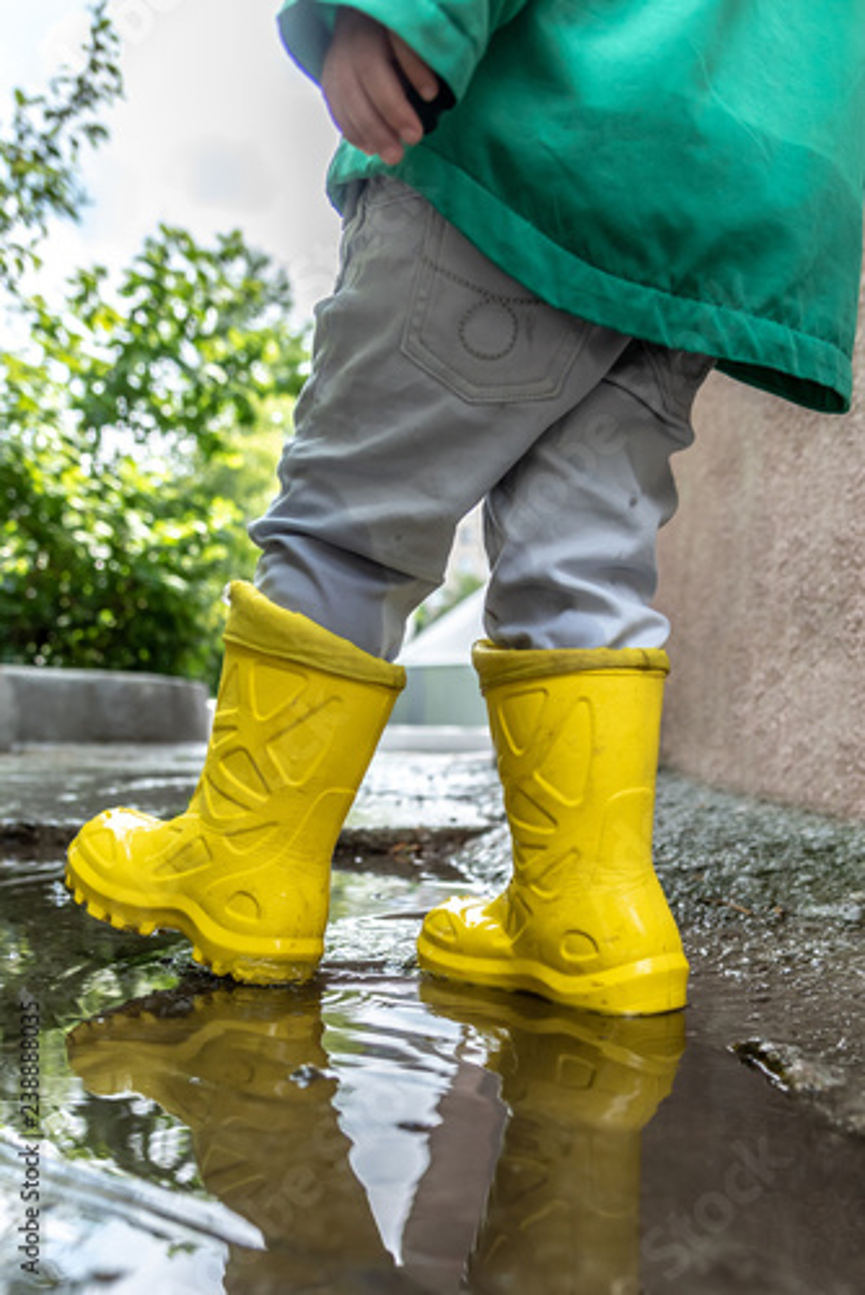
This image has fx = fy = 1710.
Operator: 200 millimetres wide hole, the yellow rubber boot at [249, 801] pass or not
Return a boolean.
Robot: True
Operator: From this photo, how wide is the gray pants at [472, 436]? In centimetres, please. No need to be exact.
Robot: 25 centimetres
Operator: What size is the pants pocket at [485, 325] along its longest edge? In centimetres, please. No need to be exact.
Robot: 10 centimetres
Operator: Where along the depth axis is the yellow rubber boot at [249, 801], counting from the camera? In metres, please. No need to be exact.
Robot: 0.90 metres
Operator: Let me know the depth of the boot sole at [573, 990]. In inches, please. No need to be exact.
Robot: 34 inches
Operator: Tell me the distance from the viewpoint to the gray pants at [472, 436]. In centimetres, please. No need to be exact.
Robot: 88 centimetres
